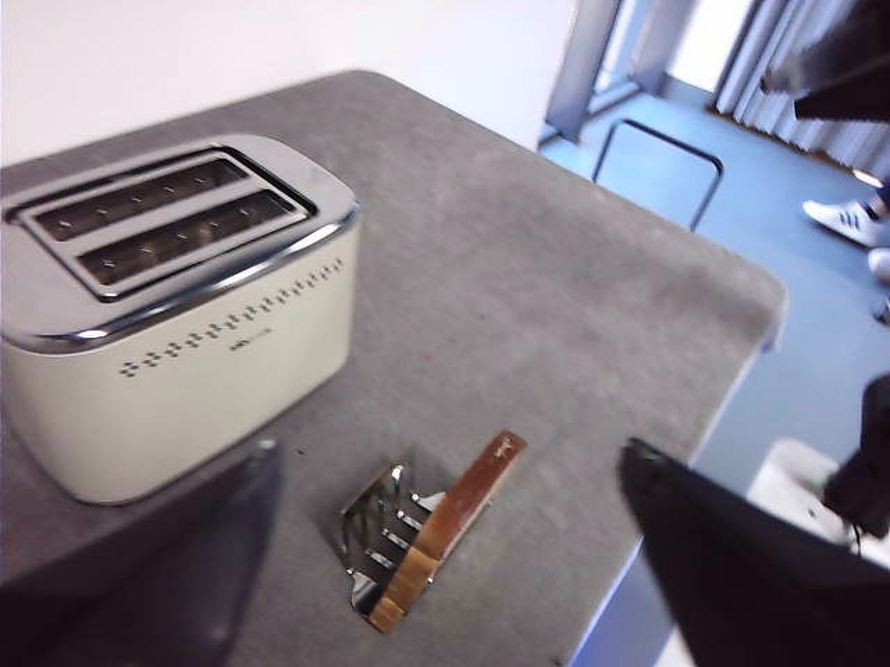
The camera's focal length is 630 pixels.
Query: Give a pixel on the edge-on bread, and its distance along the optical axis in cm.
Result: (466, 502), 35.2cm
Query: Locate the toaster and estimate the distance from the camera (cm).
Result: (182, 349), 38.6cm
